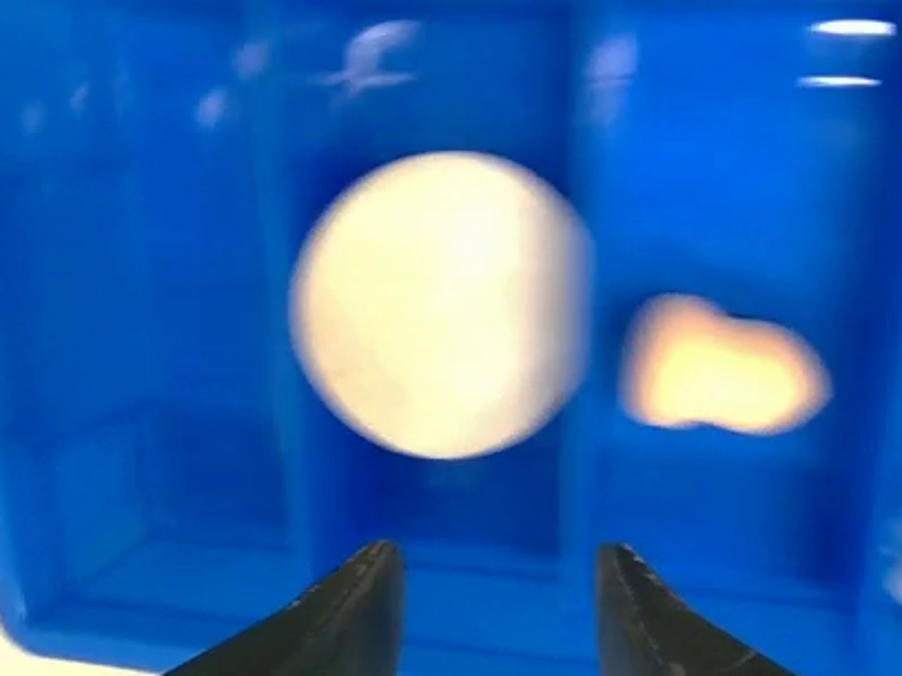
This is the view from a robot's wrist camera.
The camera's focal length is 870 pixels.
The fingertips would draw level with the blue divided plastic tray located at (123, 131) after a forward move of 7 inches.
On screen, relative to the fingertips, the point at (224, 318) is higher.
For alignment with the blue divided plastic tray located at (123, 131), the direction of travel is left.
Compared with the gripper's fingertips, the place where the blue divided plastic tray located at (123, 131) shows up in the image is higher.
